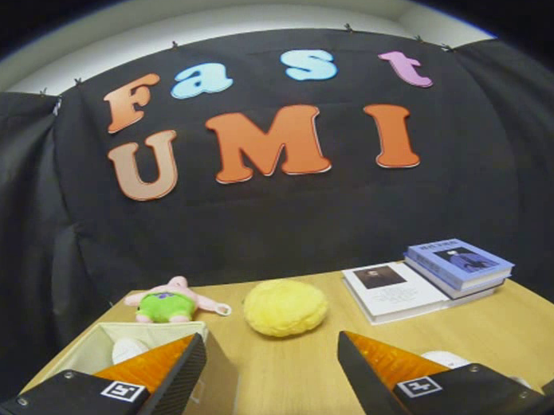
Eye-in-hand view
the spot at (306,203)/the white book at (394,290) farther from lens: The spot at (306,203)
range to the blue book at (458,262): 472 millimeters
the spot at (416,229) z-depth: 819 millimeters
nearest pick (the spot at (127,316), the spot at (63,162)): The spot at (127,316)
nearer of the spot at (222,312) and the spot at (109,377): The spot at (109,377)
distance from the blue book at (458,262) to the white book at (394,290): 171 millimeters
